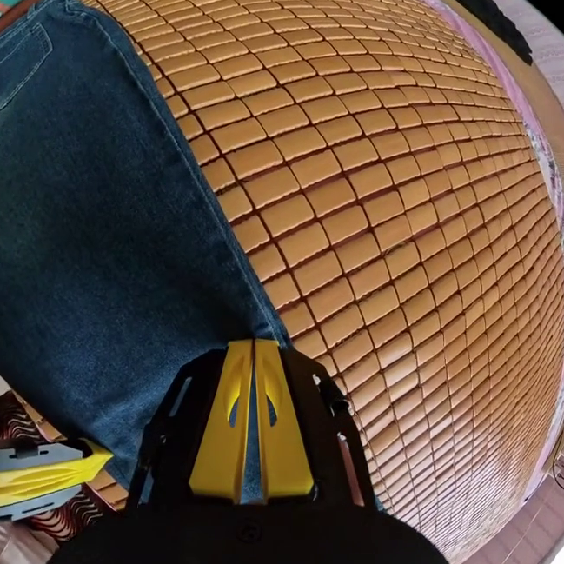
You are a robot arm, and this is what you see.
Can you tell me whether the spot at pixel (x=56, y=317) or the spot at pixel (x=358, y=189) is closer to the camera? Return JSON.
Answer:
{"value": "spot at pixel (x=56, y=317)"}
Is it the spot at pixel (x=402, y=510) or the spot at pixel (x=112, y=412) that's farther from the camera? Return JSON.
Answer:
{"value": "spot at pixel (x=402, y=510)"}
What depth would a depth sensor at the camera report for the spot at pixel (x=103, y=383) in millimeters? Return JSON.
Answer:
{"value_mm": 140}
